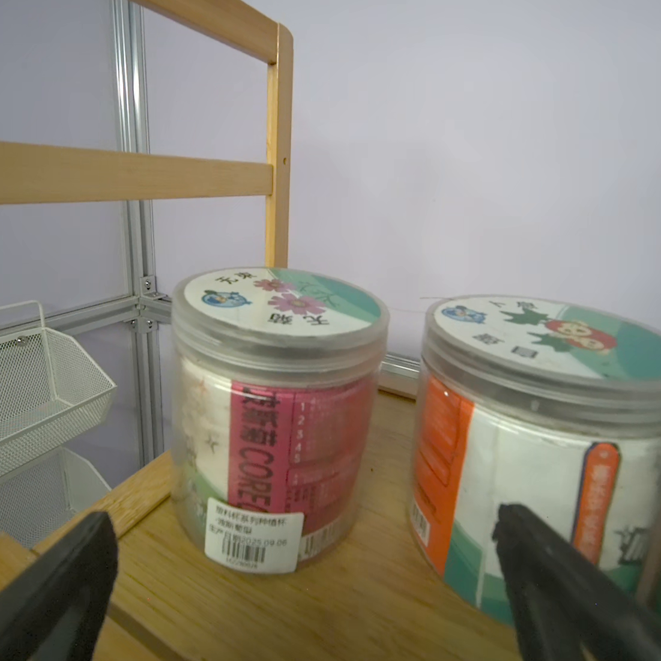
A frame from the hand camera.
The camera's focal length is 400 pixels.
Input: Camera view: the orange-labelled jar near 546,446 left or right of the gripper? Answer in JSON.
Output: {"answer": "right"}
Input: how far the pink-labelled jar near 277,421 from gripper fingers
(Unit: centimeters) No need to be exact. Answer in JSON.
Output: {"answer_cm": 4}
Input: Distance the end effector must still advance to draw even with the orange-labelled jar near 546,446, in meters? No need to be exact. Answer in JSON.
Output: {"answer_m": 0.02}
